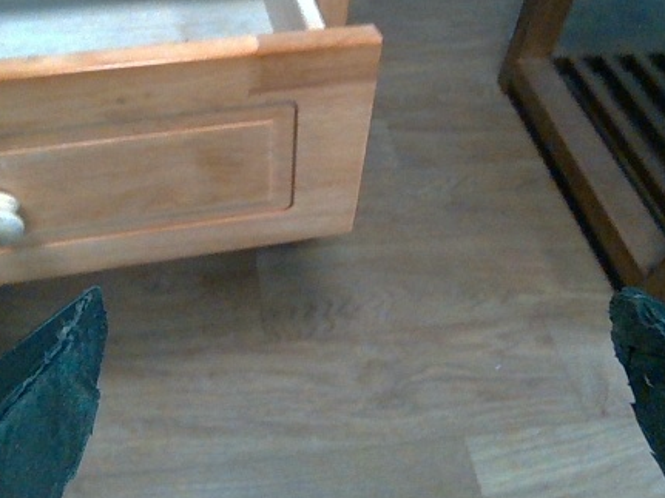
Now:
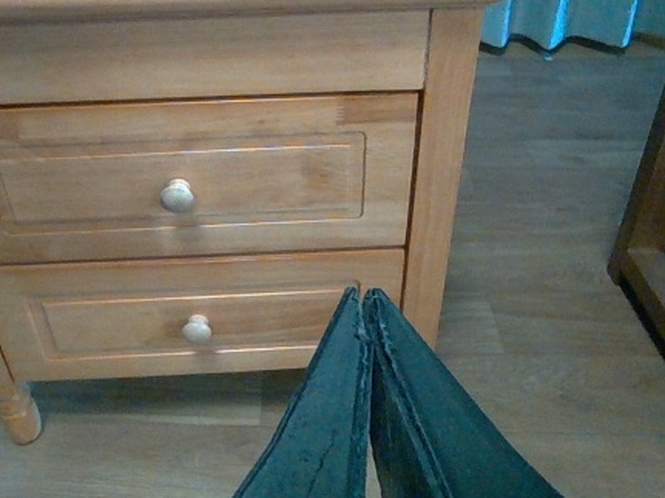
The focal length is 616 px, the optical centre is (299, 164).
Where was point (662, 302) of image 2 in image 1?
[546, 109]
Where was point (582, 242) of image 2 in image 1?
[475, 57]
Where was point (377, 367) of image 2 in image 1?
on the gripper
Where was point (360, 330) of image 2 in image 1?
on the gripper
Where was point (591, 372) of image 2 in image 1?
[479, 178]
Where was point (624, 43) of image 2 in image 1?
out of view
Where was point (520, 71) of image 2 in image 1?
out of view
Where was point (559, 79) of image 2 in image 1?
out of view
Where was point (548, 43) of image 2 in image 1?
out of view
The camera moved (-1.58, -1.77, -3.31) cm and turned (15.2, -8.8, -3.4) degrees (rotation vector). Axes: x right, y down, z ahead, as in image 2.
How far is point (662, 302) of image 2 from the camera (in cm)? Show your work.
Same point in image 1: (546, 109)
Lens distortion: small
Without the rotation = (546, 109) rotated by (-15.2, 8.8, 3.4) degrees = (667, 296)
Shift in y = 296 − 302 = -6 px, too small to triangulate
Depth ≈ 75.1 cm
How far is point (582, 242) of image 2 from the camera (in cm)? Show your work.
Same point in image 1: (475, 57)
Lens distortion: small
Without the rotation = (475, 57) rotated by (-15.2, 8.8, 3.4) degrees = (583, 235)
Shift in y = 235 − 242 = -7 px, too small to triangulate
Depth ≈ 94.3 cm
